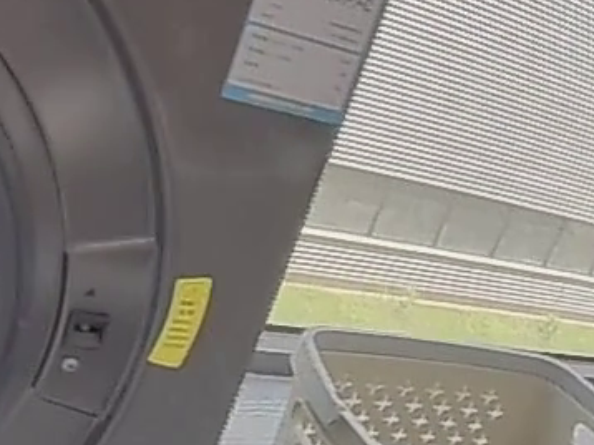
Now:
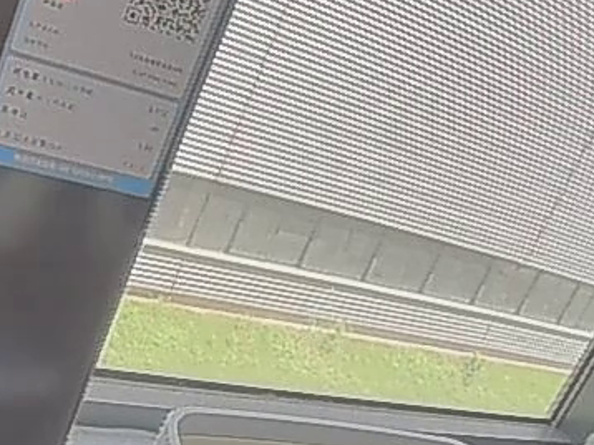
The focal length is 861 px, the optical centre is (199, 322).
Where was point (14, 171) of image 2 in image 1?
[247, 107]
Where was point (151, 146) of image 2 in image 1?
[340, 87]
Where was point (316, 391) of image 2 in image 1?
[408, 332]
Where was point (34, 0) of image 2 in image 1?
out of view
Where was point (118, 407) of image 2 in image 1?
hidden
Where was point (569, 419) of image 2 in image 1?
out of view
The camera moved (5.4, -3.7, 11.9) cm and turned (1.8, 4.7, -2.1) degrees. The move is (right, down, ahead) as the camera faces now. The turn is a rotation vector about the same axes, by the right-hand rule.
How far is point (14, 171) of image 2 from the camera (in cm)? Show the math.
Match in image 1: (247, 107)
Lens distortion: small
With the camera's turn undone = (247, 107) rotated by (-1.8, -4.7, 2.1) degrees = (184, 136)
Disparity in x = 184 - 14 = 170 px
Pixels from centre = 184 - 199 = -15 px
Depth = (focal length * move right - pixels from centre * move ahead) / disparity = (861 * 5.4 - (-15) * 11.9) / 170 = (4649.4 - (-178.5)) / 170 = 4827.9 / 170 = 28.4 cm
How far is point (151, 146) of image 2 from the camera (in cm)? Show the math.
Match in image 1: (340, 87)
Lens distortion: too large to triangulate
Estimated depth ≈ 29.1 cm
